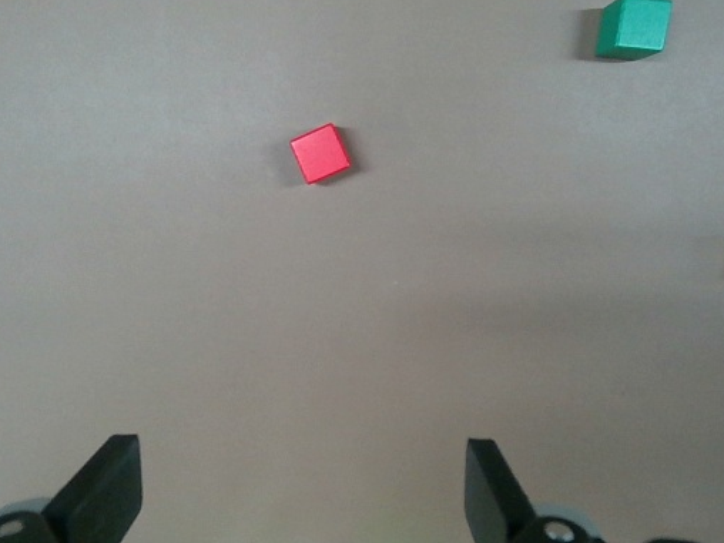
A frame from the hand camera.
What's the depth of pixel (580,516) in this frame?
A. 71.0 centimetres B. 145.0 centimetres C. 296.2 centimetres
A. 71.0 centimetres
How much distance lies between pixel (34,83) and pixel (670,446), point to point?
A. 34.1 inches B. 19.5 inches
A. 34.1 inches
